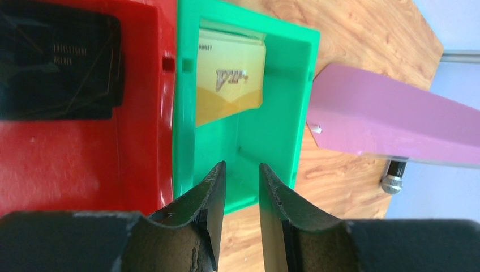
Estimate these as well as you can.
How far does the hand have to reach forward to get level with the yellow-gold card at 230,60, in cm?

8.7 cm in the pointing direction.

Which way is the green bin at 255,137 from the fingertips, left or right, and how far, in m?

From here, 0.012 m to the right.

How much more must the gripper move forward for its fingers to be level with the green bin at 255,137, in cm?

7.4 cm from the fingertips.

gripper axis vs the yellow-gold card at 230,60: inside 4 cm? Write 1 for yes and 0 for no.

1

